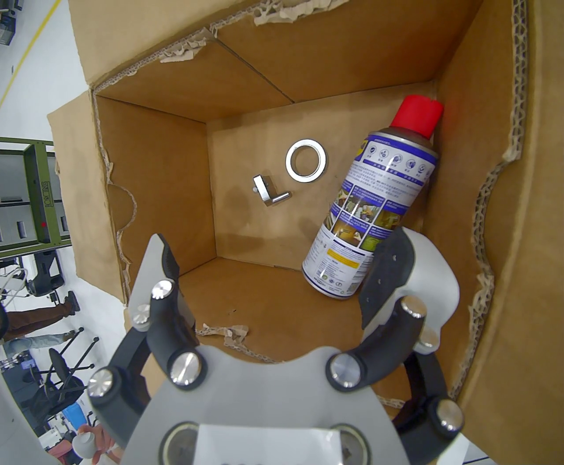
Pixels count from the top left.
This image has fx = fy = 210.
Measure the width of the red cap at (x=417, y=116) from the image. about 3.3 cm
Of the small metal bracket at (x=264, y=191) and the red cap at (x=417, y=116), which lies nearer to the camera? the red cap
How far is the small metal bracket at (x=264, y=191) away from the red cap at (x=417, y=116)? about 17.4 cm
